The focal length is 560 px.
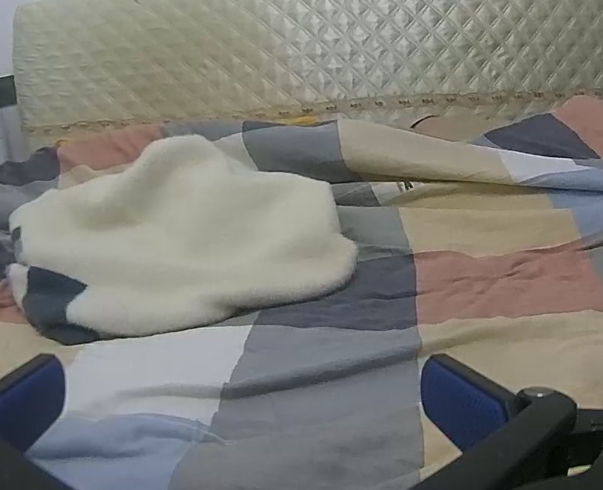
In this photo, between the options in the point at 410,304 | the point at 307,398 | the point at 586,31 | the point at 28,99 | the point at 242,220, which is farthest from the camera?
the point at 28,99

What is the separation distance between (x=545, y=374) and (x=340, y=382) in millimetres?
174

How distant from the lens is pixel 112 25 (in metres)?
1.29

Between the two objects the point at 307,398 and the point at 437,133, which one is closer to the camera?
the point at 307,398

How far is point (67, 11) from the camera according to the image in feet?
4.22

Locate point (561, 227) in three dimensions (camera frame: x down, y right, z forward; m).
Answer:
(-0.022, 0.364, 0.716)

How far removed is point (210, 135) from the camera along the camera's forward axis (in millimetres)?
994

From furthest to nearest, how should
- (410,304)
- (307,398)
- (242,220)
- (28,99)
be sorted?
(28,99), (242,220), (410,304), (307,398)

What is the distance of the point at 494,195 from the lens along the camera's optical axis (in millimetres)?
813

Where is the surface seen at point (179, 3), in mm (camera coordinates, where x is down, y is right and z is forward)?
(-602, -294, 1264)

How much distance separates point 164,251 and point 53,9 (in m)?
1.01

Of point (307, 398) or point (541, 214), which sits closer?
point (307, 398)

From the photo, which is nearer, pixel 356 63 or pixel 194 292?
pixel 194 292

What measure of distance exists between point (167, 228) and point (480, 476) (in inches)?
26.76

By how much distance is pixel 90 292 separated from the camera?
60.9 cm

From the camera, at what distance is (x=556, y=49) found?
1193 millimetres

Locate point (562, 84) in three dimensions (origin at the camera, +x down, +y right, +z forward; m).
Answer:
(-0.382, 0.647, 1.213)

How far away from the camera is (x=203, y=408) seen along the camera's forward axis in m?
0.44

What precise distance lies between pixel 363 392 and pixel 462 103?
3.271ft

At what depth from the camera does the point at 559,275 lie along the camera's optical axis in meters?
0.64

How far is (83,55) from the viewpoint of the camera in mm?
1310

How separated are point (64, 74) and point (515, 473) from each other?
1497mm

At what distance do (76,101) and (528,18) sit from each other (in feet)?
3.83
